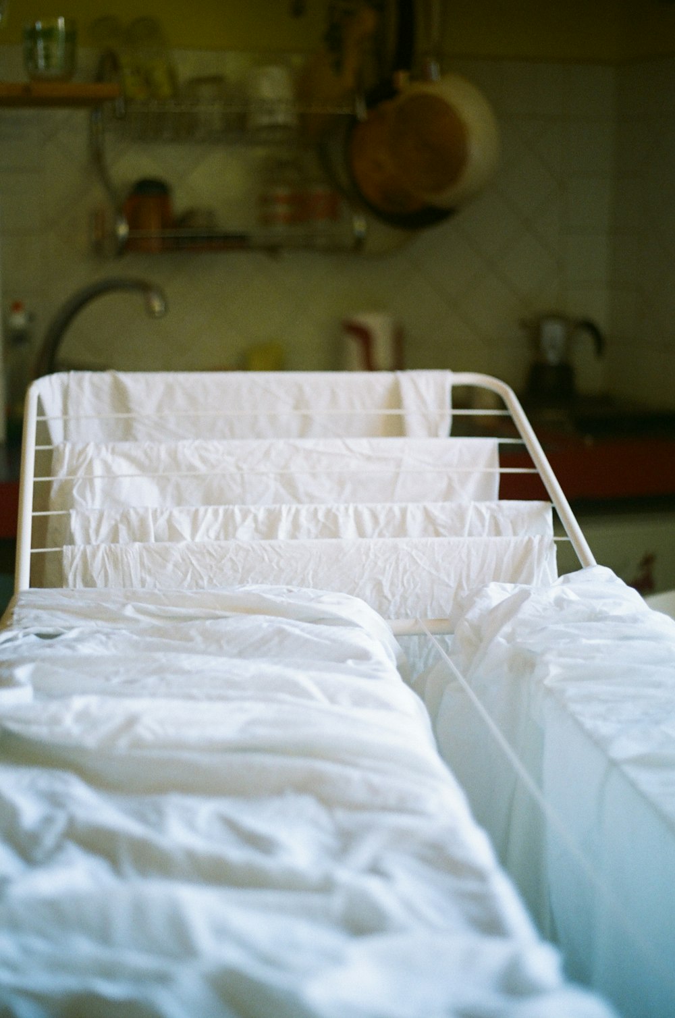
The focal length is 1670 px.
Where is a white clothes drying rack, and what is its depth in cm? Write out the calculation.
Pixel: (397, 624)
Endpoints: (22, 478), (552, 473)
Apparent span = √((552 − 22)² + (478 − 473)²) = 530 px
Real span ≈ 55.8 cm
Distance from the camera = focal length × real span ÷ apparent span = 1670 × 55.8 ÷ 530 = 175.8 cm
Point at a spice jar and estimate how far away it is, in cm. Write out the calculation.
Pixel: (148, 216)
Endpoints: (148, 250), (150, 177)
Apparent span = √((150 − 148)² + (250 − 177)²) = 73 px
Real span ≈ 11.9 cm
Distance from the camera = focal length × real span ÷ apparent span = 1670 × 11.9 ÷ 73 = 272.2 cm
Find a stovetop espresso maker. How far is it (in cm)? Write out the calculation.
Pixel: (556, 356)
Endpoints: (541, 402), (569, 318)
Apparent span = √((569 − 541)² + (402 − 318)²) = 89 px
Real span ≈ 15.6 cm
Distance from the camera = focal length × real span ÷ apparent span = 1670 × 15.6 ÷ 89 = 292.7 cm
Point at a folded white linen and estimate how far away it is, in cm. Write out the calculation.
Pixel: (327, 568)
Endpoints: (66, 564), (555, 568)
Apparent span = √((555 − 66)² + (568 − 564)²) = 489 px
Real span ≈ 49.6 cm
Distance from the camera = focal length × real span ÷ apparent span = 1670 × 49.6 ÷ 489 = 169.4 cm
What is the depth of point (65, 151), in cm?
275.3
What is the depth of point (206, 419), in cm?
188.8
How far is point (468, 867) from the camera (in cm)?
125.1
